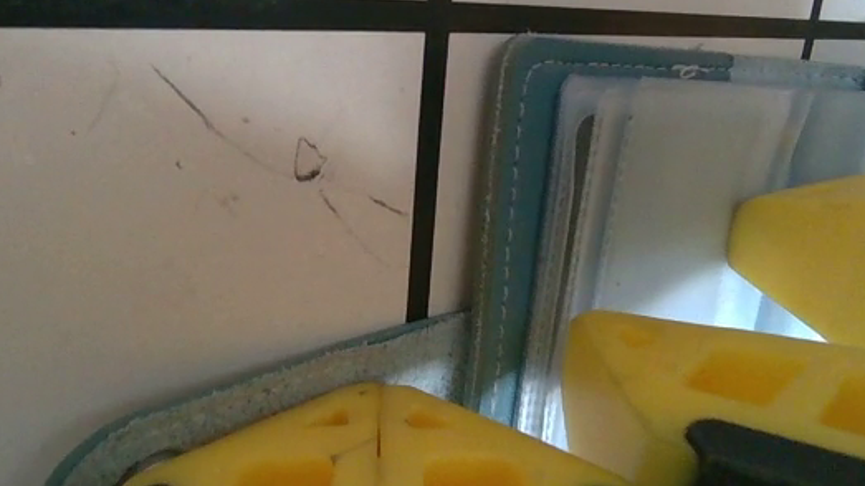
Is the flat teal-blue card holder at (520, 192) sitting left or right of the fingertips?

Should be right.

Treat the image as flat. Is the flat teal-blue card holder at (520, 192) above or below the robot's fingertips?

In the image, the flat teal-blue card holder at (520, 192) is above the robot's fingertips.

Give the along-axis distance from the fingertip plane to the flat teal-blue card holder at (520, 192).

1.5cm in the pointing direction.

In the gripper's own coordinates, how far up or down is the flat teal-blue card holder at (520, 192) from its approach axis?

It's 2.9cm up.

